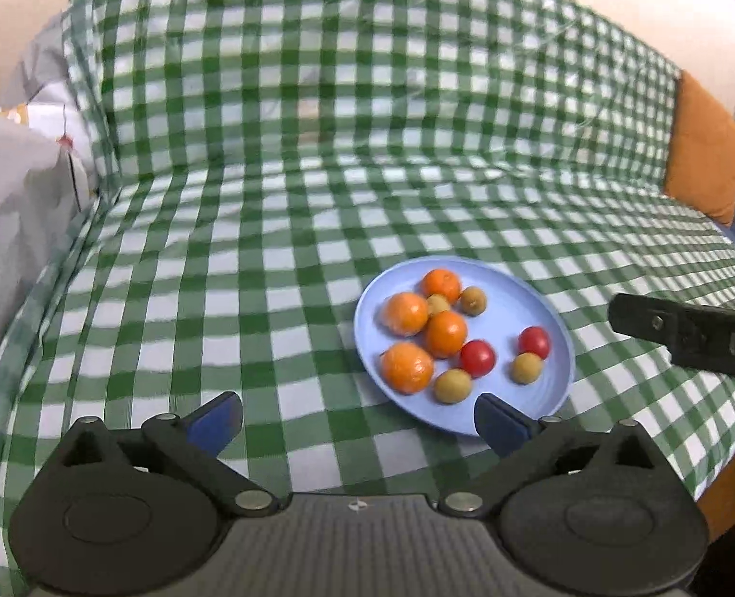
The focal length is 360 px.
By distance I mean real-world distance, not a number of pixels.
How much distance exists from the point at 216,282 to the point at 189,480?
0.983 ft

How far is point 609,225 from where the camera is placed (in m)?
0.532

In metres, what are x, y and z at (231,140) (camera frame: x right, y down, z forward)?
(-0.213, -0.252, 0.495)

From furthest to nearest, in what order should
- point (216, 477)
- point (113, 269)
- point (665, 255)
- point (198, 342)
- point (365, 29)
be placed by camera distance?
point (665, 255) → point (365, 29) → point (113, 269) → point (198, 342) → point (216, 477)

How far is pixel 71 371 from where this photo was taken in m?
0.228

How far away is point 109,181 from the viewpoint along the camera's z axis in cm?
40.9

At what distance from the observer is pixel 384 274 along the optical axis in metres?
0.331

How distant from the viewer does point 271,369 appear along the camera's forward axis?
27.2cm

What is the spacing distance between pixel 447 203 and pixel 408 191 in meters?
0.058

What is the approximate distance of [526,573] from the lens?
1.51 inches

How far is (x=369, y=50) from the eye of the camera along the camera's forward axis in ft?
1.561

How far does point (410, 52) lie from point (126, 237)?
20.33 inches

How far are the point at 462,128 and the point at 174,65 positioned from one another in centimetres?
50.5

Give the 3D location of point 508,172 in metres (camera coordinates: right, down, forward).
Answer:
(0.256, -0.231, 0.586)

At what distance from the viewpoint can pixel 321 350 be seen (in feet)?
0.954

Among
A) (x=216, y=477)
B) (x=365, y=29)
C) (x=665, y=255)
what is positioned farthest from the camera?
(x=665, y=255)

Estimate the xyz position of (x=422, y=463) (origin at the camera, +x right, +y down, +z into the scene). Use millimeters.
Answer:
(38, 112, 223)

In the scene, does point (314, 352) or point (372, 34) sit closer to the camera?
point (314, 352)

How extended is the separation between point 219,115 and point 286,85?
11.4 centimetres

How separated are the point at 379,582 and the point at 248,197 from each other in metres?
0.477

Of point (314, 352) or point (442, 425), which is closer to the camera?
point (442, 425)

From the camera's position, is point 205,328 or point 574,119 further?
point 574,119

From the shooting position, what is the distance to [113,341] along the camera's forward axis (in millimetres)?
261
